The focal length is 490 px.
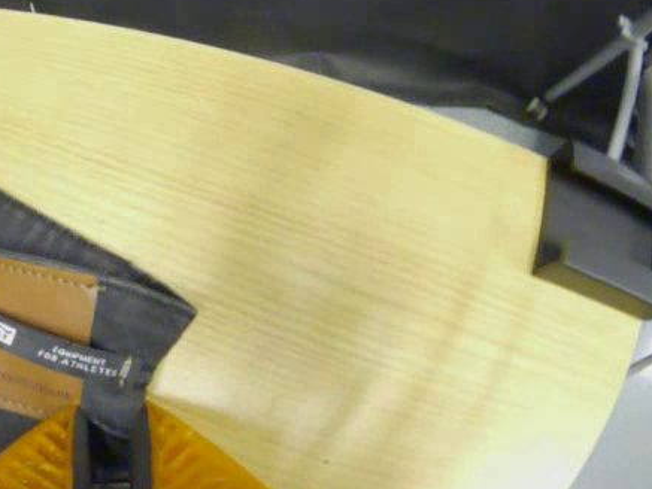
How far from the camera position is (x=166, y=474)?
0.327ft

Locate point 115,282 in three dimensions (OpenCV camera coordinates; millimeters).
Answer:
(-64, 14, 137)

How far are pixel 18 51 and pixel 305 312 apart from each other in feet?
0.535

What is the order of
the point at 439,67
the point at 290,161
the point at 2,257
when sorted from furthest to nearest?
the point at 439,67
the point at 290,161
the point at 2,257

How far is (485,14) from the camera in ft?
2.564

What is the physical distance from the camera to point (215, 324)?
0.149 metres

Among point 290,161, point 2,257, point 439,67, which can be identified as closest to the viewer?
point 2,257

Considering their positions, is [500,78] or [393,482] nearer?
[393,482]

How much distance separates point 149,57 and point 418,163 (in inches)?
4.39

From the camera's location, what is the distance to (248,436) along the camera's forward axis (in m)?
0.144

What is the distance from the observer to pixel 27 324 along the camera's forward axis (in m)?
0.129

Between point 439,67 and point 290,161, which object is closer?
point 290,161

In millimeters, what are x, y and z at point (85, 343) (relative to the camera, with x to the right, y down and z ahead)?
(-72, 37, 132)

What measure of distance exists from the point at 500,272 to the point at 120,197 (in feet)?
0.470

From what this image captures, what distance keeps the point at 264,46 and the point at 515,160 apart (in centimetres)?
78.1

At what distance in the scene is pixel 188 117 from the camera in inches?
6.31

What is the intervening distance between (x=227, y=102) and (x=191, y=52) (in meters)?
0.028

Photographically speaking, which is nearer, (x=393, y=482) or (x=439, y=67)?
(x=393, y=482)

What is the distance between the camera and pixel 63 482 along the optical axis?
0.087 m

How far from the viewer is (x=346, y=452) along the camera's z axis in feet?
0.490

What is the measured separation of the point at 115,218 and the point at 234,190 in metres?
0.042

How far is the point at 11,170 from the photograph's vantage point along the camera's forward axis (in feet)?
0.465

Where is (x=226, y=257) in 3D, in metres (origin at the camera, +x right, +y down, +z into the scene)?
(-0.033, 0.005, 0.155)
